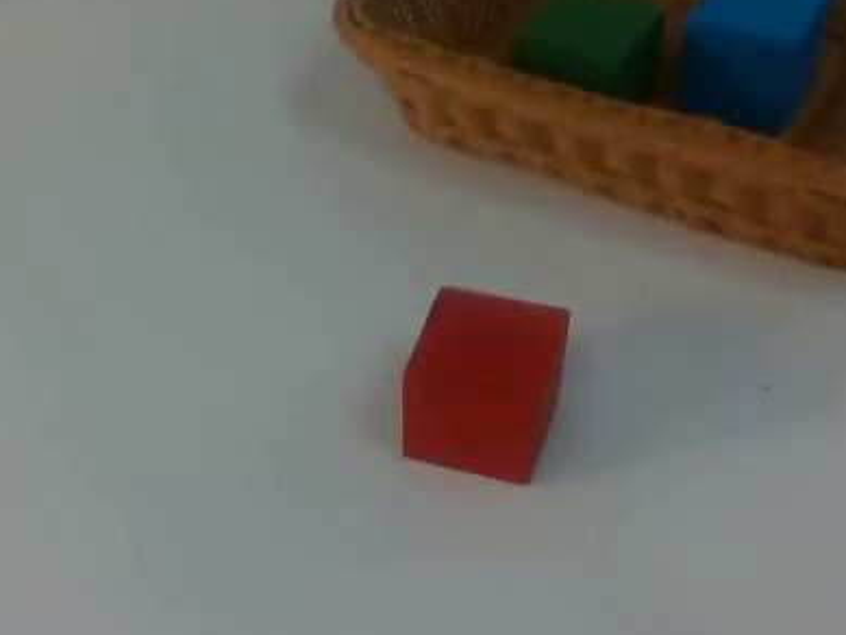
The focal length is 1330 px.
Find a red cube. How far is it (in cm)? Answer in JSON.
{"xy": [486, 381], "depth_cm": 46.7}
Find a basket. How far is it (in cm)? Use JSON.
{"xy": [618, 151], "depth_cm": 56.2}
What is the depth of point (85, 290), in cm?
58.7
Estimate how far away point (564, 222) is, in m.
0.593
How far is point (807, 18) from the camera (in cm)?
57.1
